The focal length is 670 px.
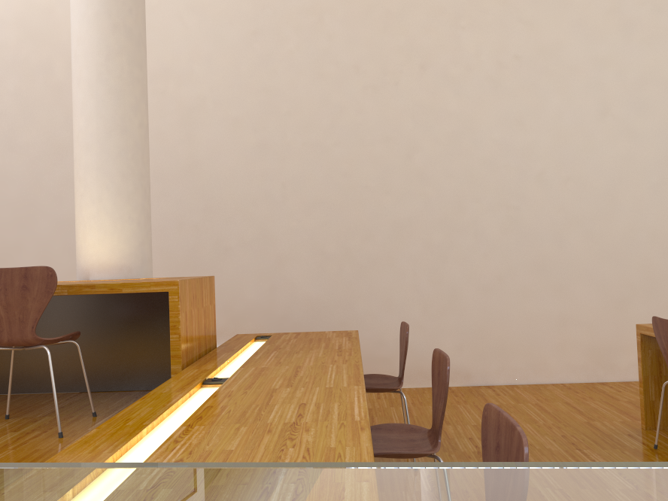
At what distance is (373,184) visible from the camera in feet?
17.8

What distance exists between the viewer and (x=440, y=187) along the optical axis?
5.40 metres

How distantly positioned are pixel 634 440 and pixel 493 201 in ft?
7.38

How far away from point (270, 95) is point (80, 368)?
2779mm

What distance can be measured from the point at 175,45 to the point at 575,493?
5.28m

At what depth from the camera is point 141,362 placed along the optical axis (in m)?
3.62

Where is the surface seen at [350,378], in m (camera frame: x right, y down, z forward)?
(0.06, 0.47, 2.49)

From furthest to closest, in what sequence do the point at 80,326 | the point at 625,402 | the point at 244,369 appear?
the point at 625,402, the point at 80,326, the point at 244,369

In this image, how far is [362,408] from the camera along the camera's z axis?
1985mm

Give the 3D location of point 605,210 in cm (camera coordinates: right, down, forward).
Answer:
(217, -32, 537)

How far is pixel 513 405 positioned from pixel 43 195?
13.2 ft

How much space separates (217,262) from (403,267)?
4.98 feet

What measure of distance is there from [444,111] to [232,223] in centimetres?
195

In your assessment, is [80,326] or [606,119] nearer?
[80,326]

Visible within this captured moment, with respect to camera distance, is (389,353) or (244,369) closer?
(244,369)

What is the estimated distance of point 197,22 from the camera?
5468 mm

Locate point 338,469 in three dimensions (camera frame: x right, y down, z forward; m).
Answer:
(0.01, 0.29, 0.89)

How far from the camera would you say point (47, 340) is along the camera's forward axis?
274 centimetres

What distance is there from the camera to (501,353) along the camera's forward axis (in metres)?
5.37

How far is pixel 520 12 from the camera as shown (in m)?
5.41

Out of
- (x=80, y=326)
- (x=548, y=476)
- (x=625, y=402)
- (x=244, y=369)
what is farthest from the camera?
(x=625, y=402)

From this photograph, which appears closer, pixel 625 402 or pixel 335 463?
pixel 335 463

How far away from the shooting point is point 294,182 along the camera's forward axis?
543cm
